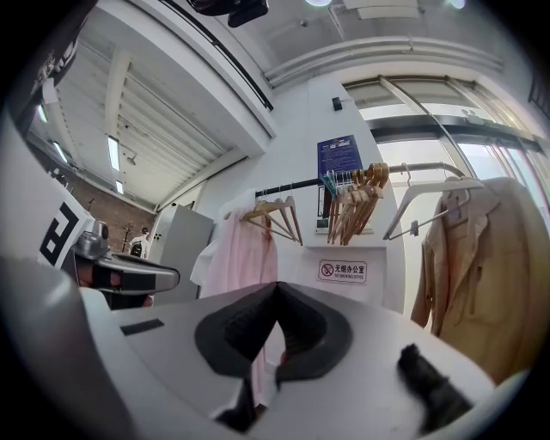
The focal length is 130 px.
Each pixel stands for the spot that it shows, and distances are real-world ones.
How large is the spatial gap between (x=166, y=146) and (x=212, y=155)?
87.6 cm

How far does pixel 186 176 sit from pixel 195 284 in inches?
90.83

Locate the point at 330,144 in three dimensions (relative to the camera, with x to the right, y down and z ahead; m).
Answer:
(0.424, -0.583, 0.898)

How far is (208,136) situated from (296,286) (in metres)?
2.077

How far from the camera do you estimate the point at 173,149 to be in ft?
5.519

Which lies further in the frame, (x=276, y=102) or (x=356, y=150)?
(x=276, y=102)

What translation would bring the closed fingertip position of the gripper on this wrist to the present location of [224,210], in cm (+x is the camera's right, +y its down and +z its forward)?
(-25.4, -9.2, 52.0)

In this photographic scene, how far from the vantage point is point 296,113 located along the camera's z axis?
1423 mm

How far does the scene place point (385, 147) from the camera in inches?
42.08

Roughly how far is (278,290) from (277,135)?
1704 mm

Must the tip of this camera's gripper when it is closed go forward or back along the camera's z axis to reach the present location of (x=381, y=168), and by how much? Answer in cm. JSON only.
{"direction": "forward", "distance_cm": 8.1}

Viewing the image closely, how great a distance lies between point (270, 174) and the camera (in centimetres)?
116.2

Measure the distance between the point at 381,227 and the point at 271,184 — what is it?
0.865 m

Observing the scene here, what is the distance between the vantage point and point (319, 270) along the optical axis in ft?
2.139

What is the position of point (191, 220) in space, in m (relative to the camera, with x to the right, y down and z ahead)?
(-0.806, 0.015, 1.098)

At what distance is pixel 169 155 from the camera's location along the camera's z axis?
70.88 inches

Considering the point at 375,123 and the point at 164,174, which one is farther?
the point at 164,174

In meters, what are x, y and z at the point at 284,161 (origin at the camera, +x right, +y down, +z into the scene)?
(0.069, -0.531, 1.134)

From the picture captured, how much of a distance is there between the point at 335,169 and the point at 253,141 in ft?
3.045

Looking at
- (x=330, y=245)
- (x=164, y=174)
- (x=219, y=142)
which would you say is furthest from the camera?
(x=164, y=174)

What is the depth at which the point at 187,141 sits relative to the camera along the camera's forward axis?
156.6 cm

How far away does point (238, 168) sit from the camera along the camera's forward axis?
1.583 meters

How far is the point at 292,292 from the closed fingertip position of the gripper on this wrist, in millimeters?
25

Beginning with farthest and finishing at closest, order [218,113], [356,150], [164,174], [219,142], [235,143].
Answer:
1. [164,174]
2. [219,142]
3. [235,143]
4. [218,113]
5. [356,150]

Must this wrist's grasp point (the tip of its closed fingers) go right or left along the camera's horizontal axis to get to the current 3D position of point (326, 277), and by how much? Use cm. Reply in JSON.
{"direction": "right", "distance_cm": 27.0}

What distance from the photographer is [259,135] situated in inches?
51.17

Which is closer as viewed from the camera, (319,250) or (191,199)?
(319,250)
